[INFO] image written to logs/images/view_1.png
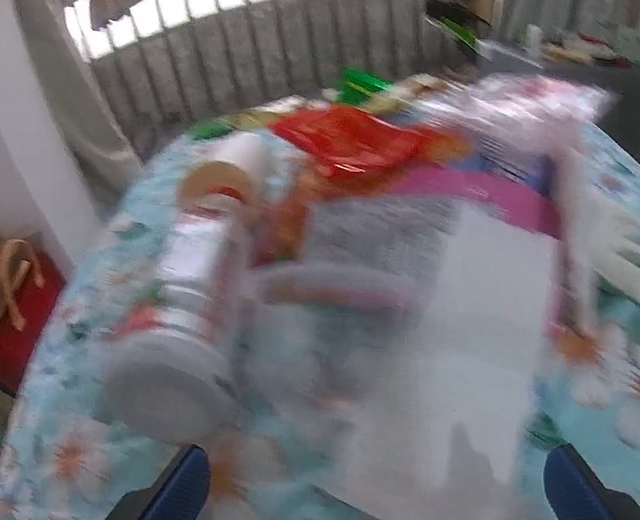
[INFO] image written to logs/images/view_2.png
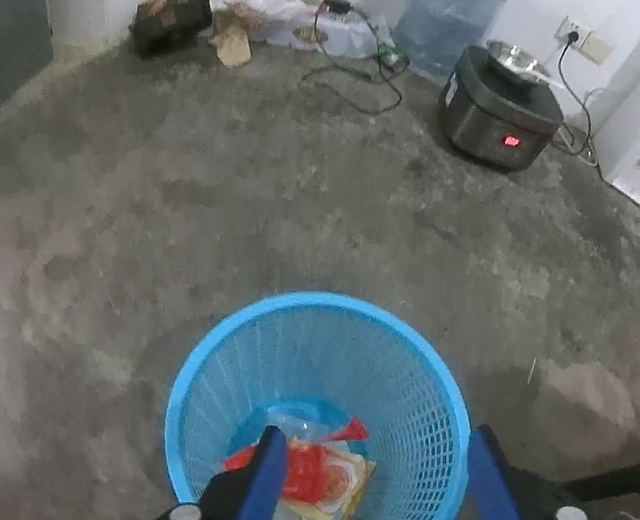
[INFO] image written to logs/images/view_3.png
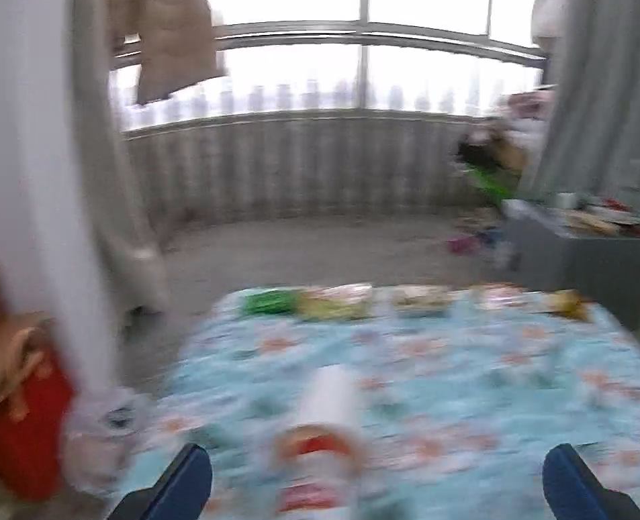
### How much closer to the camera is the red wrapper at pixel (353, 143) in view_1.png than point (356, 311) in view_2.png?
101 mm

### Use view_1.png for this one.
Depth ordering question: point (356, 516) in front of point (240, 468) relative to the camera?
yes

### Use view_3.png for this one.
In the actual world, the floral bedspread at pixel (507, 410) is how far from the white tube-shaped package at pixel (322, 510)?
approximately 225 mm

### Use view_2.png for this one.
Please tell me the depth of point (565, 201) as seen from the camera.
approximately 930 mm

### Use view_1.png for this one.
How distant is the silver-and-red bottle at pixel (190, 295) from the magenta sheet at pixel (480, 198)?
approximately 166 mm

